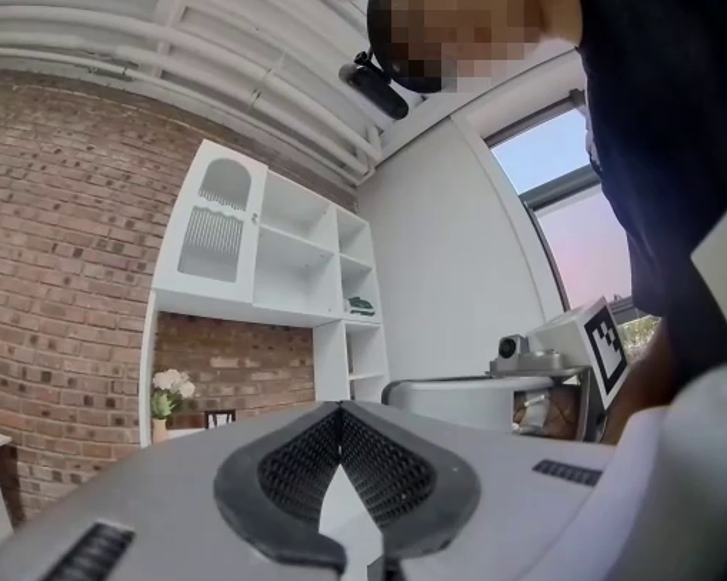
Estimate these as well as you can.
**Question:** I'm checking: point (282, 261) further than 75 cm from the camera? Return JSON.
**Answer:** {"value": true}

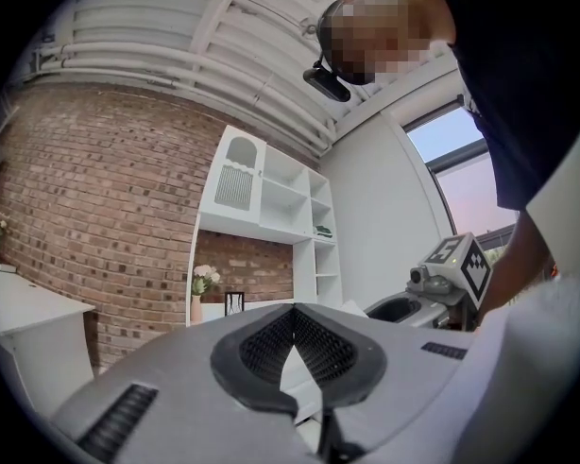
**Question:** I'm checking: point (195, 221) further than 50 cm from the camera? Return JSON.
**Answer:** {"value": true}

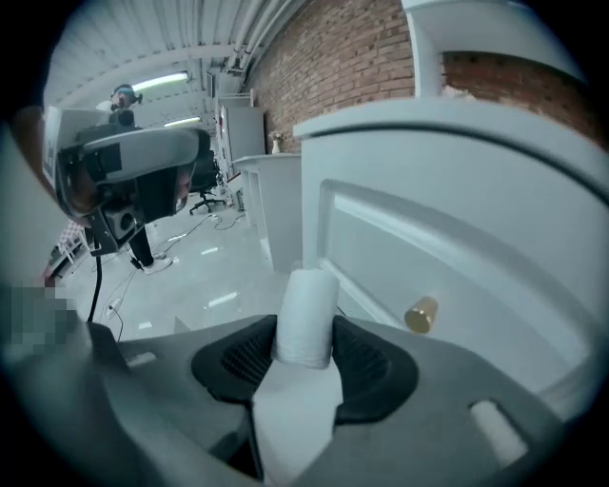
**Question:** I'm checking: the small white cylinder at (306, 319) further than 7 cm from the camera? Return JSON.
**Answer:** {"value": true}

